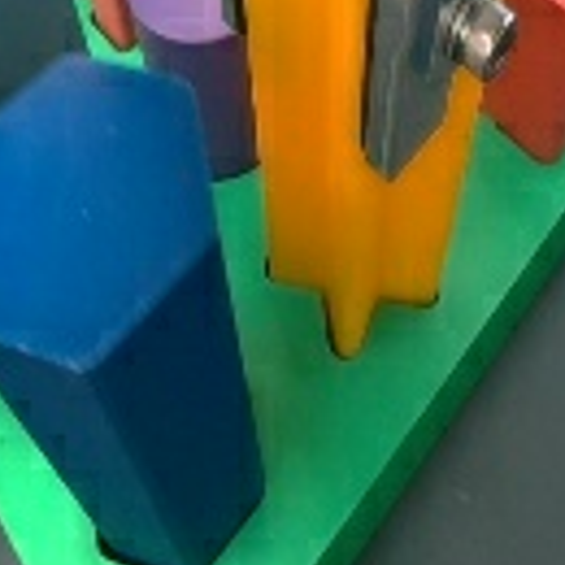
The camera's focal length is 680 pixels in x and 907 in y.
So how far away from us is the dark blue hexagonal column at (128, 310) in this picture? Give it in centimeters. Answer in JSON.
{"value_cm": 10.5}
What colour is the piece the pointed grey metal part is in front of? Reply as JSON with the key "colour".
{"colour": "yellow-orange"}
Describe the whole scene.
Several upright coloured pieces, including blue, yellow-orange, purple and red ones, stand on a green board with cut-out holes. A grey metal part with a bolt comes in from the top, in front of one of the pieces. The board rests on a dark grey surface.
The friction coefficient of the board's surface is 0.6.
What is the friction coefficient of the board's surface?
The friction coefficient of the board's surface is 0.6.
I need to know: is the spot at pixel (441, 506) over 60 cm from the camera? Answer in JSON.
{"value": false}
Distance from the dark blue hexagonal column at (128, 310) to the spot at pixel (441, 506)? Give it in centimeters. Answer in JSON.
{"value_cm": 16.7}
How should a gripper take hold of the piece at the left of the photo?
Grip it by two opposite flat sides near the top and lift it straight up so it doesn't jam in its hole.
I need to know: is the spot at pixel (106, 36) nearer the camera than the spot at pixel (371, 32) is? Answer in JSON.
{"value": false}
